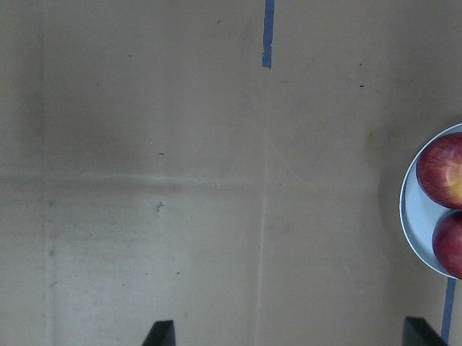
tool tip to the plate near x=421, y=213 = 12.7 inches.
